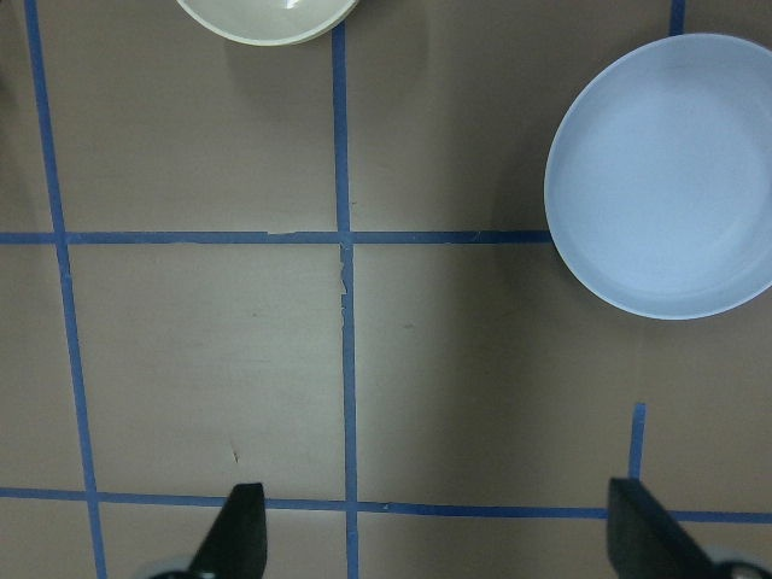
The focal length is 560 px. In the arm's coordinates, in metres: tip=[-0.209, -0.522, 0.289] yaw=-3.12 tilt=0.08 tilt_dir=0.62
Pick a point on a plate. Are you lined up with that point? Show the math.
Plate: at (658, 175)
Going straight down, the gripper lands at: (431, 303)
Error right in the picture ~ 0.171 m
Error up in the picture ~ 0.098 m
Picture right, in the arm's axes = (cos(yaw), sin(yaw)) = (cos(-3.12), sin(-3.12)) = (-1.000, -0.022)
Picture up, in the arm's axes = (-sin(yaw), cos(yaw)) = (0.022, -1.000)
Move = error right * picture right + error up * picture up = 0.171 * (-1.000, -0.022) + 0.098 * (0.022, -1.000) = (-0.169, -0.102) m
Goal = tip + move = (-0.209, -0.522) + (-0.169, -0.102) = (-0.378, -0.624) m
Length of the move = sqrt((-0.169)**2 + (-0.102)**2) = 0.197 m
Lined up (within 0.02 m)? 0.197 >= 0.02, so no
